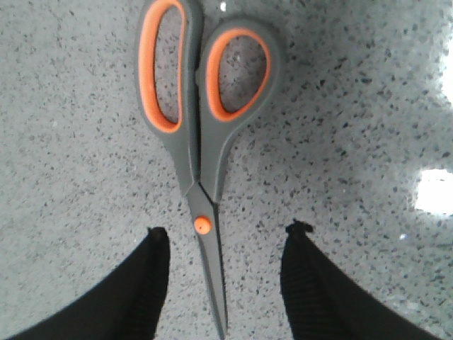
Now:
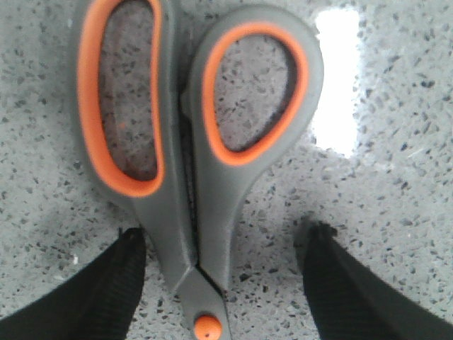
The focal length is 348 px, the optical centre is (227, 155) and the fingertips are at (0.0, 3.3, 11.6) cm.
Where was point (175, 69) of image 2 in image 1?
[193, 54]
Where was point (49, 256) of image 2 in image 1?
[122, 162]
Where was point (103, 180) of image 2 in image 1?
[149, 121]
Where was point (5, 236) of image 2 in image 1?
[99, 146]
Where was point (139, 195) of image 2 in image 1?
[167, 132]
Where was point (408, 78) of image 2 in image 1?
[351, 75]
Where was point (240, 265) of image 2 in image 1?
[229, 190]
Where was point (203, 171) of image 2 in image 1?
[204, 123]
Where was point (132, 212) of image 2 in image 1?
[164, 142]
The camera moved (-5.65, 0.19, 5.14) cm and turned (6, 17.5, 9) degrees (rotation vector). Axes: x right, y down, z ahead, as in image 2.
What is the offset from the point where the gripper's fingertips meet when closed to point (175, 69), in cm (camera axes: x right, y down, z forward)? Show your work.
Same point in image 1: (193, 54)
Lens distortion: small
Corrected for the turn = (193, 54) rotated by (-6, -17.5, -9) degrees = (67, 101)
Parallax in x = 67 − 175 = -108 px
Pixels from centre = 67 − 227 = -160 px
Depth = (focal length × move right − pixels from centre × move ahead) / parallax = (348 × (-5.65) − (-160) × 5.14) / (-108) = (-1966.2 − (-822.4)) / (-108) = -1143.8 / (-108) = 10.6 cm
Right of the camera = (x − centre x) × depth / focal length = (175 − 227) × 10.6 / 348 = -1.6 cm
Down from the camera = (y − centre y) × depth / focal length = (69 − 155) × 10.6 / 348 = -2.6 cm
Offset = (right, down, depth) − fingertips = (-1.6, -2.6, 10.6) − (0.0, 3.3, 11.6) = (-1.6, -5.9, -1.0) cm
If I closed now, would that point be between the fingertips? no
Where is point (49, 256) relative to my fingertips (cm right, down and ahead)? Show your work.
Same point in image 1: (122, 162)
Lens distortion: small
Corrected for the turn = (122, 162) rotated by (-6, -17.5, -9) degrees = (-6, 231)
Parallax in x = -6 − 49 = -55 px
Pixels from centre = -6 − 227 = -233 px
Depth = (focal length × move right − pixels from centre × move ahead) / parallax = (348 × (-5.65) − (-233) × 5.14) / (-55) = (-1966.2 − (-1197.62)) / (-55) = -768.58 / (-55) = 14.0 cm
Right of the camera ≈ -7.0 cm
Down from the camera ≈ 4.0 cm
Offset = (right, down, depth) − fingertips = (-7.0, 4.0, 14.0) − (0.0, 3.3, 11.6) = (-7.0, 0.7, 2.4) cm
If I closed now, would that point be between the fingertips? no
